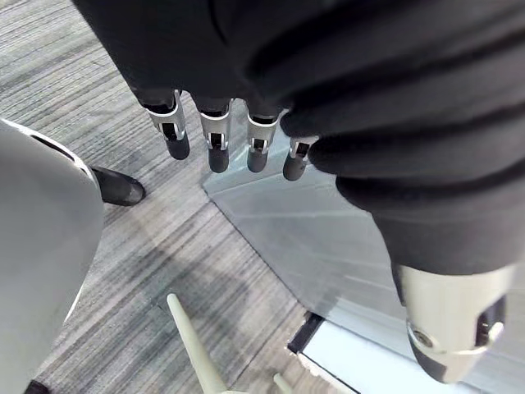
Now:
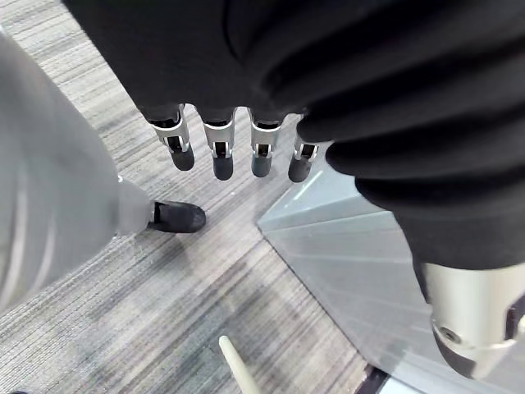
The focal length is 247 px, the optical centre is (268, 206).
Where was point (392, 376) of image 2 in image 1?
[326, 319]
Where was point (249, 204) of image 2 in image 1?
[195, 166]
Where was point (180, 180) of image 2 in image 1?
[117, 138]
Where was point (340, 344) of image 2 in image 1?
[283, 295]
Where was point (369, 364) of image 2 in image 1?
[308, 311]
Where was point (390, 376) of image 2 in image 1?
[324, 319]
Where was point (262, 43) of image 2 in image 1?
on the gripper
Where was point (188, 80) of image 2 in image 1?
on the gripper
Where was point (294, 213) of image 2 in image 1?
[235, 173]
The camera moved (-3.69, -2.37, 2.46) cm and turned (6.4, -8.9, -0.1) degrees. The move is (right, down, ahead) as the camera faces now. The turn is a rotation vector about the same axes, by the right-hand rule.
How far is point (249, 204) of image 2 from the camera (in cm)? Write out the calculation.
Match in image 1: (195, 166)
Lens distortion: small
With the camera's turn undone = (195, 166) rotated by (-6.4, 8.9, 0.1) degrees = (236, 195)
Disparity in x = 236 - 249 = -13 px
Pixels from centre = 236 - 268 = -32 px
Depth = (focal length × move right - pixels from centre × move ahead) / disparity = (247 × (-3.69) - (-32) × 2.46) / (-13) = (-911.43 - (-78.72)) / (-13) = -832.71 / (-13) = 64.1 cm
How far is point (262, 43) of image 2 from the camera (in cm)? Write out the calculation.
Match in image 1: it moves with the camera, so can't triangulate
Estimated depth ≈ 5.2 cm
